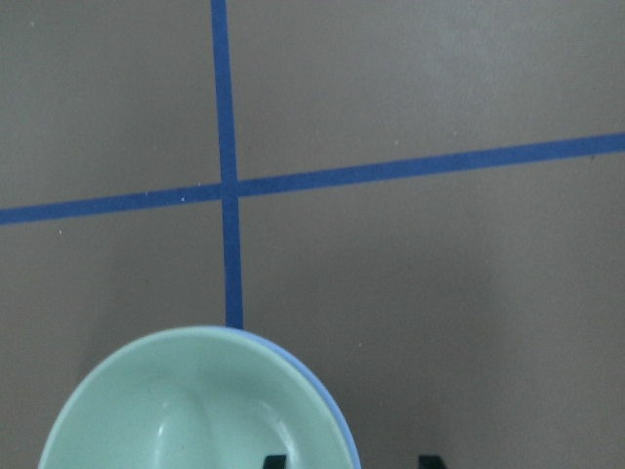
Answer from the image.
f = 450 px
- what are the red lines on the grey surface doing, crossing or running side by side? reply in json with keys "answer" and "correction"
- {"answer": "crossing", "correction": "the lines are blue, not red"}
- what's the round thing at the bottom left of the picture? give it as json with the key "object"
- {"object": "bowl"}
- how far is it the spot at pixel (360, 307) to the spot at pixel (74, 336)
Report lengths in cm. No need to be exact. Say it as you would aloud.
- seventeen centimetres
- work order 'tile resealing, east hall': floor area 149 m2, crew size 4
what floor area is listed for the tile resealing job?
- the floor area listed is 149 m2.
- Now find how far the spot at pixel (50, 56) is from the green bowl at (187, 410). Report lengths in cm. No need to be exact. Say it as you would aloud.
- twenty-four centimetres
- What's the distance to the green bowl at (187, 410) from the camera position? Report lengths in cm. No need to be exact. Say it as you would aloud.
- twenty-three centimetres
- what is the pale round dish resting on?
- a grey surface with blue lines
